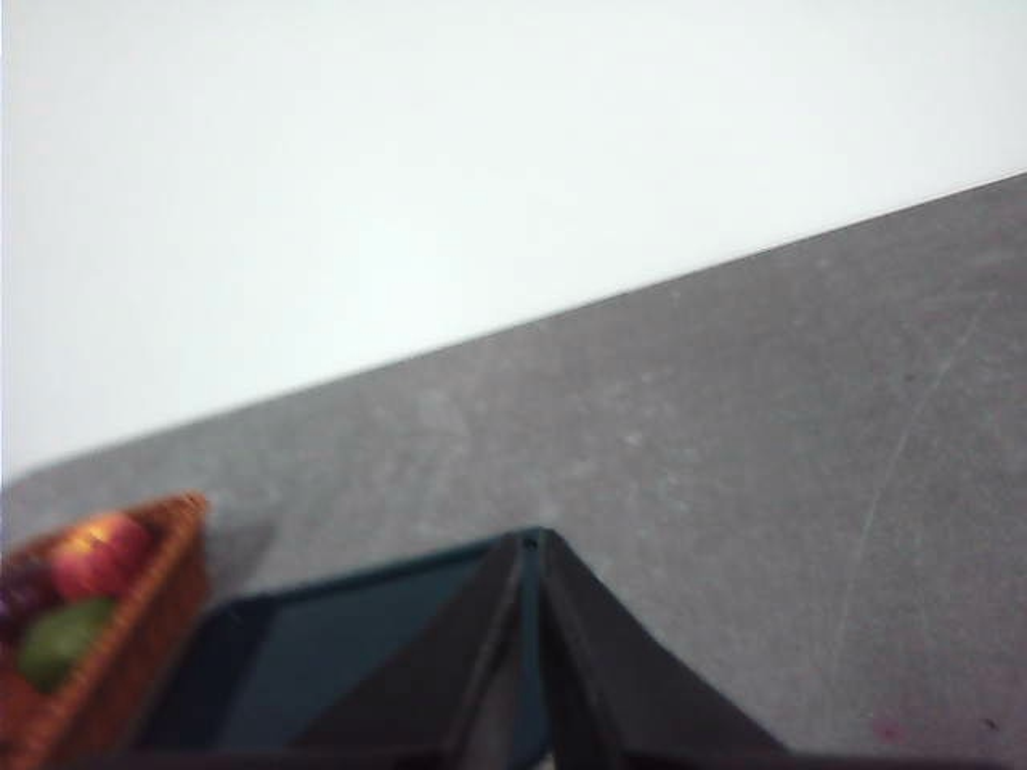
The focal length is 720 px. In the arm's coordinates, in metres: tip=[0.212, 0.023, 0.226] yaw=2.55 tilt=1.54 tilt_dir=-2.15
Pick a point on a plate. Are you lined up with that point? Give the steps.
Plate: pixel (323, 650)
Spot straight below the gripper: below the picture
Gap right in the picture ≈ -0.209 m
Gap up in the picture ≈ 0.241 m
Picture right, in the arm's axes = (cos(yaw), sin(yaw)) = (cos(2.55), sin(2.55)) = (-0.830, 0.558)
Picture up, in the arm's axes = (-sin(yaw), cos(yaw)) = (-0.558, -0.830)
Move = gap right · picture right + gap up · picture up = -0.209 · (-0.830, 0.558) + 0.241 · (-0.558, -0.830) = (0.039, -0.317) m
Goal = tip + move = (0.212, 0.023) + (0.039, -0.317) = (0.251, -0.294) m
Length of the move = √(0.039² + (-0.317)²) = 0.319 m
Lined up (within 0.02 m)? 0.319 ≥ 0.02, so no
